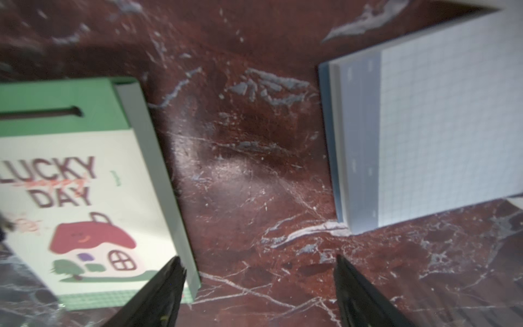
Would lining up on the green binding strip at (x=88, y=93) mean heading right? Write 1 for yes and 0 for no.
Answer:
0
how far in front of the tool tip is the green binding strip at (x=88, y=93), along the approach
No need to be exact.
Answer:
8 mm
